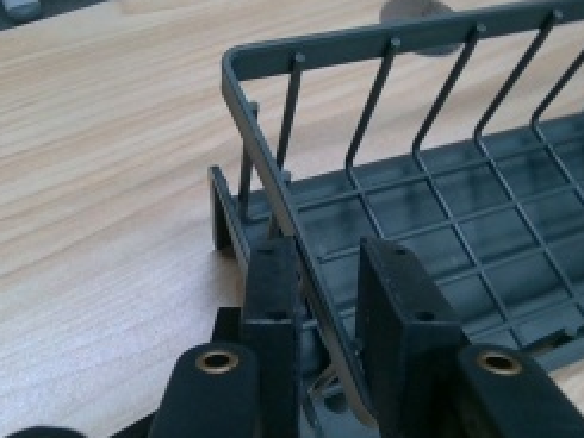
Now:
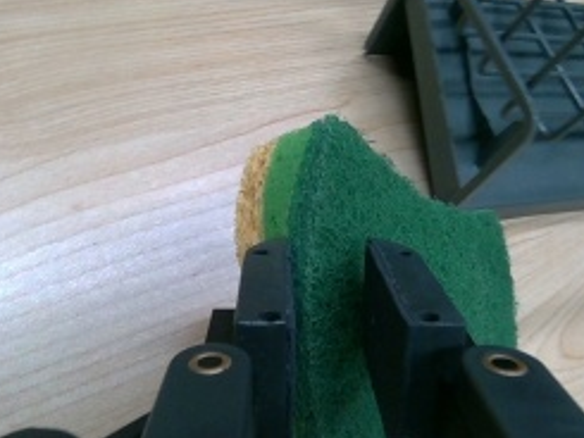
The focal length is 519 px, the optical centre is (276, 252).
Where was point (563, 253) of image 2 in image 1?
out of view
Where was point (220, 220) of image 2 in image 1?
out of view
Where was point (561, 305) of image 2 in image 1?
out of view
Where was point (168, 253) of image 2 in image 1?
out of view
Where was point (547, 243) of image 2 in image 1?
out of view
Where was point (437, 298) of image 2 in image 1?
on the gripper
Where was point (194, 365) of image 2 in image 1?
on the gripper
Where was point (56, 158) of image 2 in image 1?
out of view
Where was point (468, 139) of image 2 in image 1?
out of view
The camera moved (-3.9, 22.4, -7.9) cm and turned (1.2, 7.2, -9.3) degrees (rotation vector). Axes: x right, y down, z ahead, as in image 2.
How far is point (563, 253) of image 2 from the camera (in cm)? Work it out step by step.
Match in image 1: out of view, so can't triangulate
Depth by eye ≈ 22.4 cm
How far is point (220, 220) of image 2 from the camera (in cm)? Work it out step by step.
Match in image 1: out of view, so can't triangulate
Depth by eye ≈ 17.9 cm
